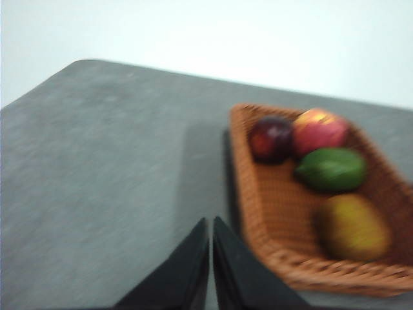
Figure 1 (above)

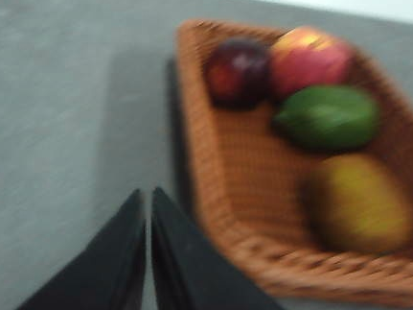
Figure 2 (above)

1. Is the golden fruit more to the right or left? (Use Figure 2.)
right
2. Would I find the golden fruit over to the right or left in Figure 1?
right
